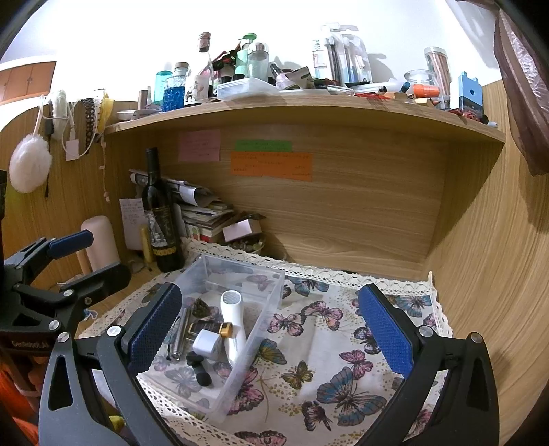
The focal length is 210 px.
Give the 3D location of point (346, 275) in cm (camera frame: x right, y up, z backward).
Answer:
(16.6, -10.2, -42.5)

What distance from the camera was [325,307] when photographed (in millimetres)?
367

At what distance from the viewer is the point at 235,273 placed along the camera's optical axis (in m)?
0.381

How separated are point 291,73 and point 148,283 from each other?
478 millimetres

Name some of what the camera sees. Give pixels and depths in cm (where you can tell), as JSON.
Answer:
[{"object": "clear plastic box", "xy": [271, 302]}, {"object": "wooden desk", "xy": [456, 274]}, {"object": "dark wine bottle", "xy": [161, 220], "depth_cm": 41.8}, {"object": "butterfly cloth", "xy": [343, 377], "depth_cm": 22.7}]

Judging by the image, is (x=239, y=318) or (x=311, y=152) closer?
(x=239, y=318)

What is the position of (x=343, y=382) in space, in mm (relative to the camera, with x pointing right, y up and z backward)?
(102, -211, -220)

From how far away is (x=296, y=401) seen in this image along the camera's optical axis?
0.199m

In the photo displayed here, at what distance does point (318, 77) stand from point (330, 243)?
1.252ft

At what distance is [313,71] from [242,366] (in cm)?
53.2

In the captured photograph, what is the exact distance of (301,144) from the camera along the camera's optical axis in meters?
0.442

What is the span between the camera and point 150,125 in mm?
332

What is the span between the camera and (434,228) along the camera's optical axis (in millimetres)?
387

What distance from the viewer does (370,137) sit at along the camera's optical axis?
381mm

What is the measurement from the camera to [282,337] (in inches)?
11.94

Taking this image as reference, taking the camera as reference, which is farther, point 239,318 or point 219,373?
point 239,318

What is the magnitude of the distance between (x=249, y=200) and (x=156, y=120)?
0.995 feet

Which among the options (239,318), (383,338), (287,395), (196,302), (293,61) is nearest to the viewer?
(383,338)
